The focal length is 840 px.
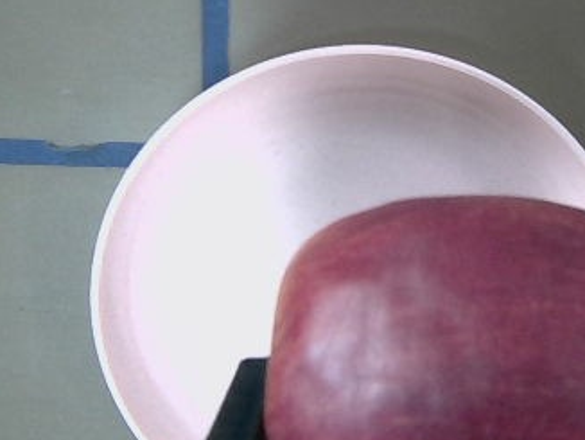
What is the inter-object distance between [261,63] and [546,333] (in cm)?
17.6

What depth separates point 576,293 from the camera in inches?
5.14

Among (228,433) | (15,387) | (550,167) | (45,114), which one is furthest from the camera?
(15,387)

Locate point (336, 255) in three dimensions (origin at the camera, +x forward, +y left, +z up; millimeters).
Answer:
(153, -8, -7)

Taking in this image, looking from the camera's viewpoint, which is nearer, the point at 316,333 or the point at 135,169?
the point at 316,333

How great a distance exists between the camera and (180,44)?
314 mm

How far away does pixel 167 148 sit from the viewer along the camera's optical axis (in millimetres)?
299

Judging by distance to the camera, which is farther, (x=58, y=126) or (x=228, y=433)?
(x=58, y=126)

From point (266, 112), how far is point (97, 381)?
0.453 feet

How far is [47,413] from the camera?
0.367m

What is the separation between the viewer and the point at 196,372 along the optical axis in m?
0.341

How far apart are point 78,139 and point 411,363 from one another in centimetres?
23.0

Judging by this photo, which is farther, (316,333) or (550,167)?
(550,167)

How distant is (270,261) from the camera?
327 mm

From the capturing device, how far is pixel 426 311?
0.134 meters

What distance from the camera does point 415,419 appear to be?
12.3 centimetres

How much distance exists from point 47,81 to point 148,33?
42 millimetres

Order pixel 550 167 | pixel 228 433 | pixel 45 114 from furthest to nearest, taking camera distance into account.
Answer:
1. pixel 45 114
2. pixel 550 167
3. pixel 228 433

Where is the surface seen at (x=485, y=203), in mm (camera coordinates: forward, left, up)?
(153, -36, 3)

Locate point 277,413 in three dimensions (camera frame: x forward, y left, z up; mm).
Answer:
(131, 2, -30)

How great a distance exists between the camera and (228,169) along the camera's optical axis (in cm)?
31.2

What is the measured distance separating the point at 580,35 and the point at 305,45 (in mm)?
100

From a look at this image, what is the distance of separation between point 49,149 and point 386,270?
22.0cm
